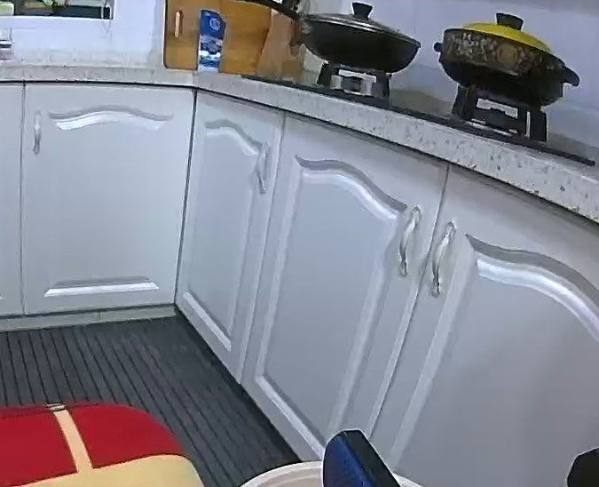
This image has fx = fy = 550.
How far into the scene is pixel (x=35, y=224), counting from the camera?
Maybe 132.4 centimetres.

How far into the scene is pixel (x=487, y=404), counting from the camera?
Maybe 70.0 centimetres.

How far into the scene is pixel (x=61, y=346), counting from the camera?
Maybe 137.5 centimetres.

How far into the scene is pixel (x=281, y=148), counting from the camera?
Maybe 111.3 centimetres.

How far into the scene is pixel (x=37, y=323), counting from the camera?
Maybe 141.6 centimetres.

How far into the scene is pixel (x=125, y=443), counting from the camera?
Maybe 37.8 centimetres.

